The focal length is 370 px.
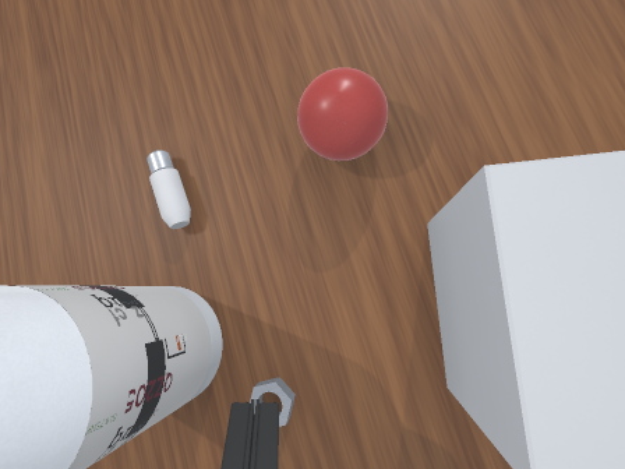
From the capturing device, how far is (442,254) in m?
0.158

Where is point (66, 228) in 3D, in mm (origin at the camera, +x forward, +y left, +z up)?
(216, 152, 4)

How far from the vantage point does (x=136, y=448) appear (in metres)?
0.192

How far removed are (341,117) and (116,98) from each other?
0.511ft

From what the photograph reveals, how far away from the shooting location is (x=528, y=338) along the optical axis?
9.1cm

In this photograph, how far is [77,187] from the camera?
0.219 meters

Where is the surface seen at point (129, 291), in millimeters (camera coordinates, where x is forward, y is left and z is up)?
(146, 75, -23)

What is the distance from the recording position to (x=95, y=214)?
21.4cm

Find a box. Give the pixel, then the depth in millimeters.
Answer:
(593,320), 90 millimeters

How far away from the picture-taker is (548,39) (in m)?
0.192

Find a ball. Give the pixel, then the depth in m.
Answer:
(342, 113), 0.158 m

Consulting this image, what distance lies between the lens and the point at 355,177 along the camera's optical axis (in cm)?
19.6

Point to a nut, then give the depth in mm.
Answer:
[282,391], 177 mm

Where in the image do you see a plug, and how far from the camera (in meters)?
(169,190), 0.193 meters

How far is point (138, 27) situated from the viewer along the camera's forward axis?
0.749ft

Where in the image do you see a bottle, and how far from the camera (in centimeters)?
(0, 402), 7.7 centimeters
